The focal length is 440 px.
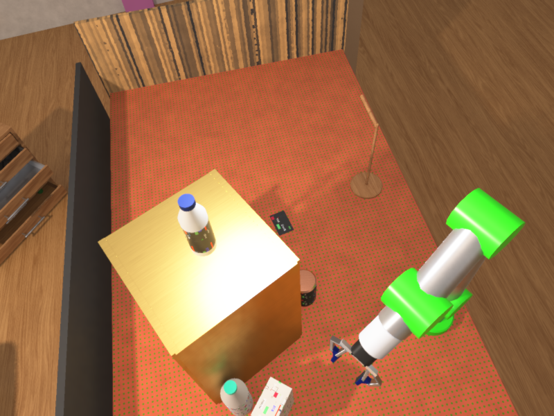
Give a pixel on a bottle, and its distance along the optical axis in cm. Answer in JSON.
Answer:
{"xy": [237, 397], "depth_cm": 104.6}

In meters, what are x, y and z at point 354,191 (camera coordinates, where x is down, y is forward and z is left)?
(-0.056, 1.535, -0.267)

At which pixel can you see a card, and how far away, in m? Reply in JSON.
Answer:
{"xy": [281, 222], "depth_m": 1.496}

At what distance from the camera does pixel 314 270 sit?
1.393 metres

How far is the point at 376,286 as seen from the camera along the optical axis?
1.353 metres

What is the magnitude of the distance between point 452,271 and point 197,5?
4.520 feet

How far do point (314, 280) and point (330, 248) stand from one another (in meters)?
0.203

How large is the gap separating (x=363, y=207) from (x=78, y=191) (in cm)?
94.7

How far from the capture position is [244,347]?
3.337 feet

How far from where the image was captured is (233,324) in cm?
87.9

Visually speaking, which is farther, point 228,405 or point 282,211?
point 282,211

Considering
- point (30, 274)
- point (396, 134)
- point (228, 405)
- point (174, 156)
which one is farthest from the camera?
point (396, 134)

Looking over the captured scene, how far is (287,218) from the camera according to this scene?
1506mm

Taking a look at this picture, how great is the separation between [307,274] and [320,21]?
112.4 centimetres

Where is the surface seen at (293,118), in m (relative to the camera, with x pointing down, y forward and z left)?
(-0.352, 1.761, -0.064)

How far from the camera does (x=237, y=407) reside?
3.499 feet

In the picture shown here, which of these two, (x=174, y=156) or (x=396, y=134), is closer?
(x=174, y=156)

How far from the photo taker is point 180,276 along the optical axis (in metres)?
0.886

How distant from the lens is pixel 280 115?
1.776 m
